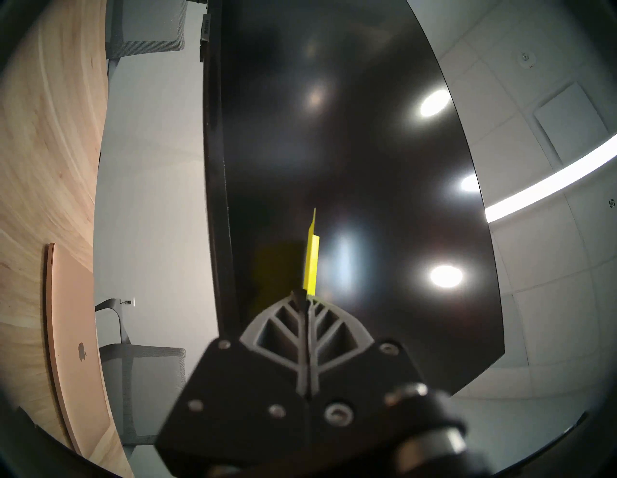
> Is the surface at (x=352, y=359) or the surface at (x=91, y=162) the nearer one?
the surface at (x=352, y=359)
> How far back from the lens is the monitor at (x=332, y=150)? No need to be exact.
~22 cm
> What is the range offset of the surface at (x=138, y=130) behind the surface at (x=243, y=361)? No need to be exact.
~206 cm
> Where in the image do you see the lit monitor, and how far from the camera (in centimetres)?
not found
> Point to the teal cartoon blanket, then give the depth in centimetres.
not in this picture
